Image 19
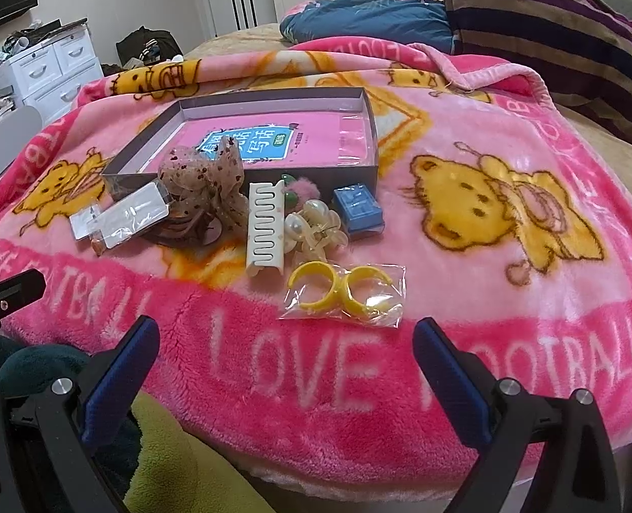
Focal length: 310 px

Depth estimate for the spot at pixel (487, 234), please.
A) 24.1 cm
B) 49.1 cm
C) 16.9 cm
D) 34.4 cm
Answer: A) 24.1 cm
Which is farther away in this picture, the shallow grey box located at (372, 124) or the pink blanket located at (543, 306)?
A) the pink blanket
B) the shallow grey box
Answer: B) the shallow grey box
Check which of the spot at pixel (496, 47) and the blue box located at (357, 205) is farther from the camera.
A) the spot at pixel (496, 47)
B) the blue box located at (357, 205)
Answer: A) the spot at pixel (496, 47)
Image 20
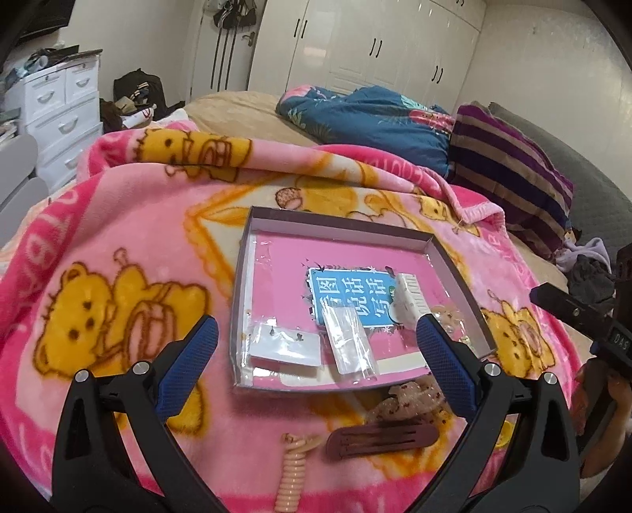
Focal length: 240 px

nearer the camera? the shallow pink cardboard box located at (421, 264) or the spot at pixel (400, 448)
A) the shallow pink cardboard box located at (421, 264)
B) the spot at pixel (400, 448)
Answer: B) the spot at pixel (400, 448)
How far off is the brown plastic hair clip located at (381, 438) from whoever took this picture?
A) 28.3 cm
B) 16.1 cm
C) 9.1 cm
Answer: B) 16.1 cm
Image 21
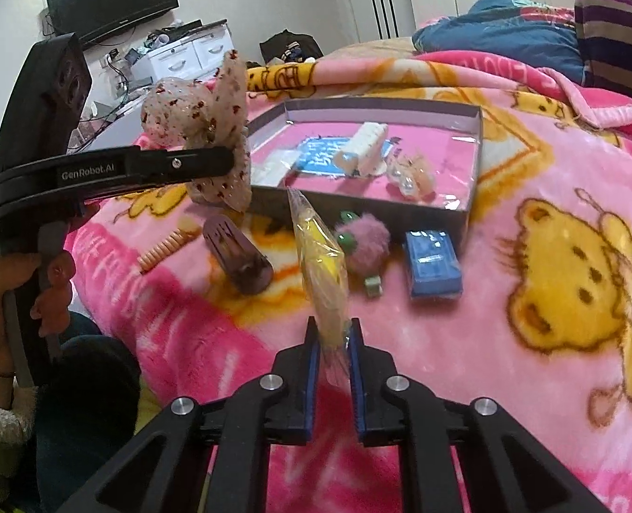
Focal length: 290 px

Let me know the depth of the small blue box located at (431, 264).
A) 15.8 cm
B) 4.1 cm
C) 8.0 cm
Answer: A) 15.8 cm
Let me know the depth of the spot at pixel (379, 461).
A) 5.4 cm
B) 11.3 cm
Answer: B) 11.3 cm
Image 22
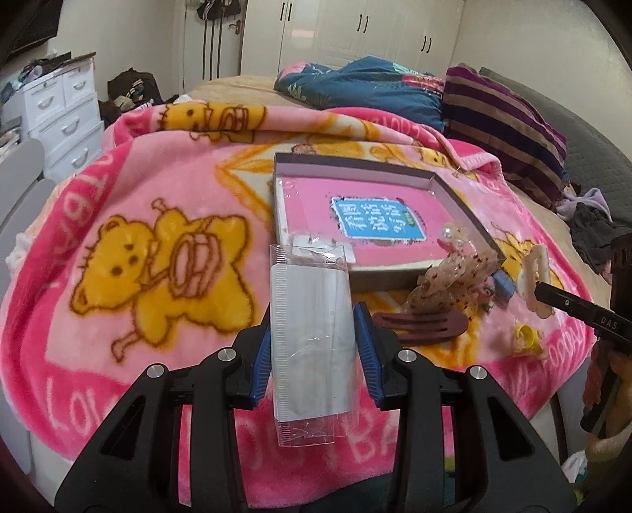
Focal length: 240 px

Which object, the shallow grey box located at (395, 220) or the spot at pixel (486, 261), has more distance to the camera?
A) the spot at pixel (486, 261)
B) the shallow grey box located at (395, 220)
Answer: B) the shallow grey box located at (395, 220)
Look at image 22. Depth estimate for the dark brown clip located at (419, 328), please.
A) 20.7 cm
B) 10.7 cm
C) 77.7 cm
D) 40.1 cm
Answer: A) 20.7 cm
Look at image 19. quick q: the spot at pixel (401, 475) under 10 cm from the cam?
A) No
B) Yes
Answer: A) No
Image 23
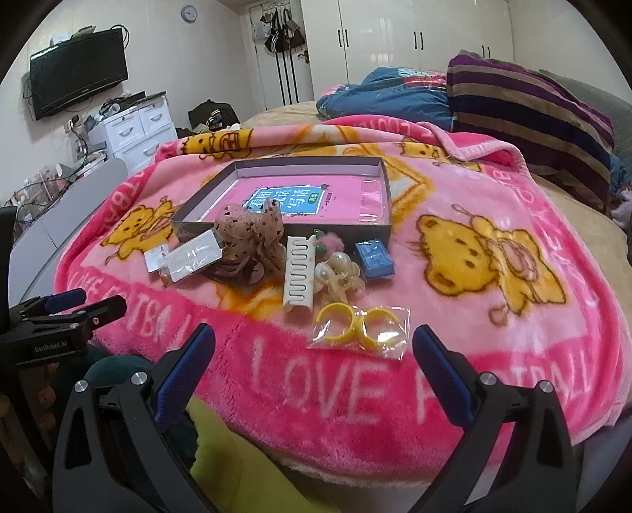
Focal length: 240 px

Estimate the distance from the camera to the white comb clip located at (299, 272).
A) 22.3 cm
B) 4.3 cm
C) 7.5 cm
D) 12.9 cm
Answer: A) 22.3 cm
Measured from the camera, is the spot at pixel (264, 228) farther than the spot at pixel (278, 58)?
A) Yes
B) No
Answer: B) No
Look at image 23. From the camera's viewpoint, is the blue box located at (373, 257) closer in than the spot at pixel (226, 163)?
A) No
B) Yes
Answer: B) Yes
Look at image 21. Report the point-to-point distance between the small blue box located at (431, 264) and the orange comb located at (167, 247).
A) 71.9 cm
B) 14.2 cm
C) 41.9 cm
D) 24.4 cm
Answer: D) 24.4 cm
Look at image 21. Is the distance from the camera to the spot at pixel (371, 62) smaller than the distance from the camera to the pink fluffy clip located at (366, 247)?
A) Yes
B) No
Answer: B) No
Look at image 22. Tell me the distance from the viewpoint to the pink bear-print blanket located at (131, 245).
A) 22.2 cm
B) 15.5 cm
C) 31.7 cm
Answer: A) 22.2 cm
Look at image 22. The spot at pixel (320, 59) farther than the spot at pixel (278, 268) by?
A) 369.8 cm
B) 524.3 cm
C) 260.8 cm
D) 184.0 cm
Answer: D) 184.0 cm
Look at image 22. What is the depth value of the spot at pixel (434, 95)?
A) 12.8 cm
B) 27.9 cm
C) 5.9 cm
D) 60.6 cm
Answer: D) 60.6 cm
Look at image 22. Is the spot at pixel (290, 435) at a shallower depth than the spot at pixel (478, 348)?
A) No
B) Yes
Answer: B) Yes
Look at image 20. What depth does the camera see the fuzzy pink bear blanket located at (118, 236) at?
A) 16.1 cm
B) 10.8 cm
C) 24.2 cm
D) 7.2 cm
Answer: C) 24.2 cm
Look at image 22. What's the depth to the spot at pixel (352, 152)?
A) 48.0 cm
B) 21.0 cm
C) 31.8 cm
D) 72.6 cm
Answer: A) 48.0 cm
